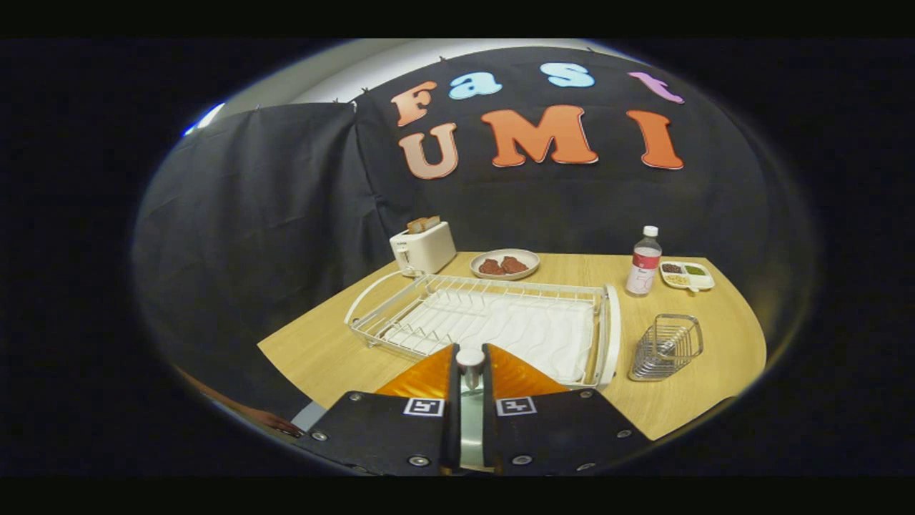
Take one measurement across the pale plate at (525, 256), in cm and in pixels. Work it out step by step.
Actual span ≈ 20.0 cm
Opposite edges: (470, 264), (538, 264)
Span in pixels = 538 - 470 = 68 px
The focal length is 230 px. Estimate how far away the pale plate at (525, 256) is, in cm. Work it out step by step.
Depth = focal length · actual span / span in pixels = 230 · 20.0 / 68 = 67.6 cm
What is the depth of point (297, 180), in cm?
75.1
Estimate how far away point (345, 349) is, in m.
0.415
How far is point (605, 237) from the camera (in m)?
0.613
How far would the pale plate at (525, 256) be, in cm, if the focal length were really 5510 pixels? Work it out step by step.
Depth = focal length · actual span / span in pixels = 5510 · 20.0 / 68 = 1620.6 cm
